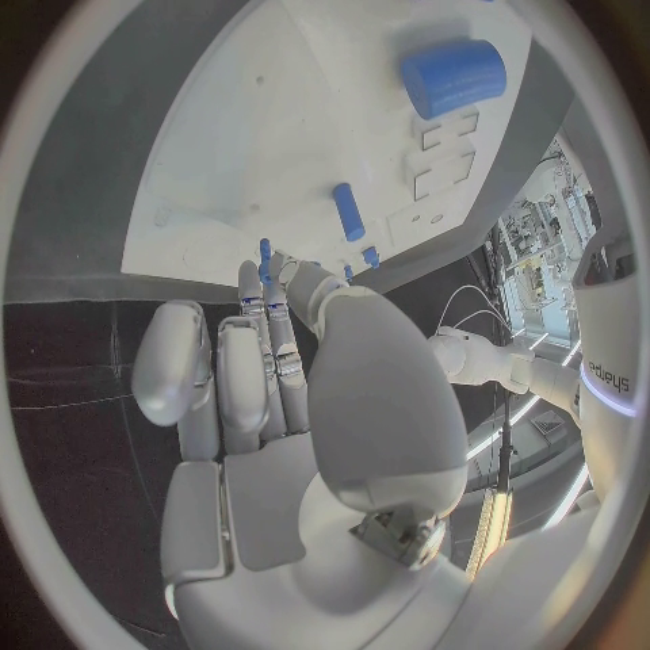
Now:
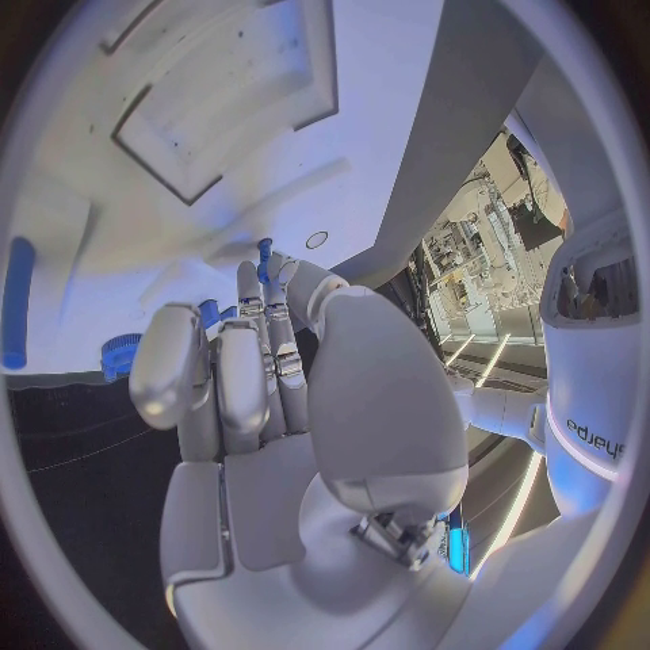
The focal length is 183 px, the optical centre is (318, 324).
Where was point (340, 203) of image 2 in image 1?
[451, 201]
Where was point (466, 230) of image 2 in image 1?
[545, 213]
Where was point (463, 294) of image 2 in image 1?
[540, 284]
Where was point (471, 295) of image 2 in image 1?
[548, 288]
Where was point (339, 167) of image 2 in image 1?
[455, 186]
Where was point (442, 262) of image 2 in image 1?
[519, 245]
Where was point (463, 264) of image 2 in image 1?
[541, 251]
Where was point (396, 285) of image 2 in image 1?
[473, 260]
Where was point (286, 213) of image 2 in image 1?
[428, 205]
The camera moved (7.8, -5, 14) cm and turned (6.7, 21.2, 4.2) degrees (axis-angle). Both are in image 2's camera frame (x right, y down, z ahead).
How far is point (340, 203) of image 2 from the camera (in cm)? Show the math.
Same point in image 1: (451, 201)
Lens distortion: too large to triangulate
Depth: about 13.7 cm
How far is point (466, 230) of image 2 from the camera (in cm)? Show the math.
Same point in image 1: (545, 213)
Lens distortion: too large to triangulate
Depth: about 265.9 cm
